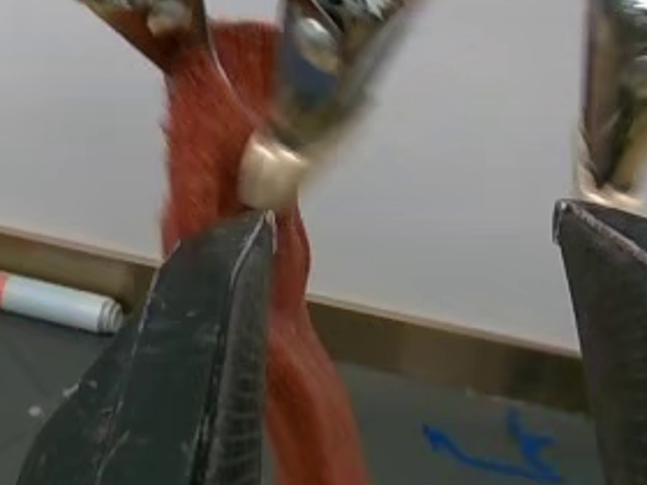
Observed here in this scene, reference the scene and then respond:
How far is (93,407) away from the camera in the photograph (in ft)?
0.234

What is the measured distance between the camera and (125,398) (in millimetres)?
71

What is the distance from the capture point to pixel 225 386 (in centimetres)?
7.3

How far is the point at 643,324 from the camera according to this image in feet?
0.262

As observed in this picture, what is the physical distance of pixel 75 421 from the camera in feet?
0.232

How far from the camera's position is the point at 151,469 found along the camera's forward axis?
0.066 meters

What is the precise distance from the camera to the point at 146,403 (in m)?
0.070

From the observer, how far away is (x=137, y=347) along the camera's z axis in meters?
0.075

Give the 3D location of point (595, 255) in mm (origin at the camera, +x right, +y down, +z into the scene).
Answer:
(28, 1, 94)

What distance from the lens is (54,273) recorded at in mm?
1124
